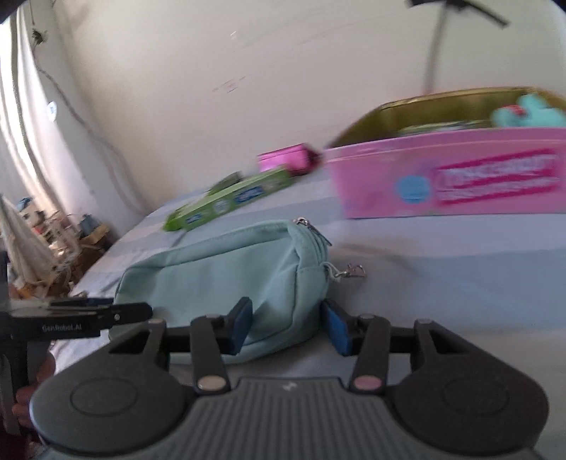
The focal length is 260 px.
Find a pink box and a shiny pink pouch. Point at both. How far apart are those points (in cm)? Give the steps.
Pink box: at (509, 171), depth ≈ 13.2 cm
Shiny pink pouch: at (299, 159), depth ≈ 40.9 cm
Gap across the image ≈ 16.6 cm
Depth gap = 40.9 - 13.2 = 27.7 cm
Straight-line distance = √(gap across the image² + depth gap²) = √(16.6² + 27.7²) = 32.3 cm
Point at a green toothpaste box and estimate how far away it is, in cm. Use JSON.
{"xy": [189, 216], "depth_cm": 40.9}
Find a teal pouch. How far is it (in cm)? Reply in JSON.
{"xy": [276, 264], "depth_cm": 15.7}
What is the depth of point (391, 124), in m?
0.404
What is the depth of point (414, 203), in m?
0.196
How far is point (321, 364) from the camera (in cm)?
14.0
